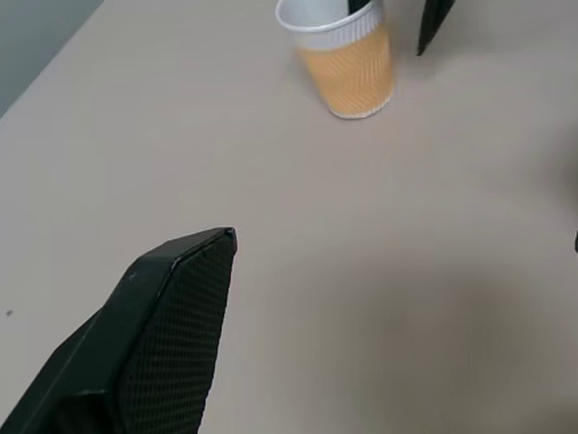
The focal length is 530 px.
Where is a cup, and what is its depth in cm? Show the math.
Location: (342, 46)
Endpoints: (306, 64), (383, 20)
Size in the image = sqrt((383 - 306)**2 + (64 - 20)**2) = 89 px
Physical size ~ 5.8 cm
Distance = focal length * physical size / size in the image = 530 * 5.8 / 89 = 34.5 cm
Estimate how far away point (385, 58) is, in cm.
35.9
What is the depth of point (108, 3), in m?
0.748
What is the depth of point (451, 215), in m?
0.312
